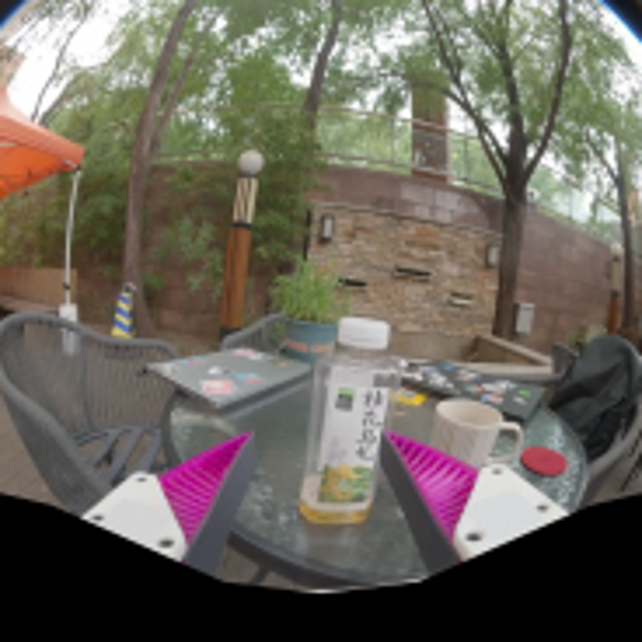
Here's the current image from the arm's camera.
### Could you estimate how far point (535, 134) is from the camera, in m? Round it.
About 2.85 m.

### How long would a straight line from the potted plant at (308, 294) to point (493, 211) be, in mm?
About 3945 mm.

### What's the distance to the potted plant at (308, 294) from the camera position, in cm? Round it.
About 79 cm.

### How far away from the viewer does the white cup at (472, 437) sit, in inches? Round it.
About 12 in.

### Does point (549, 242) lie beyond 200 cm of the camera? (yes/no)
Yes.

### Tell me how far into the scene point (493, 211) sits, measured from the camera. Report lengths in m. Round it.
About 3.54 m.

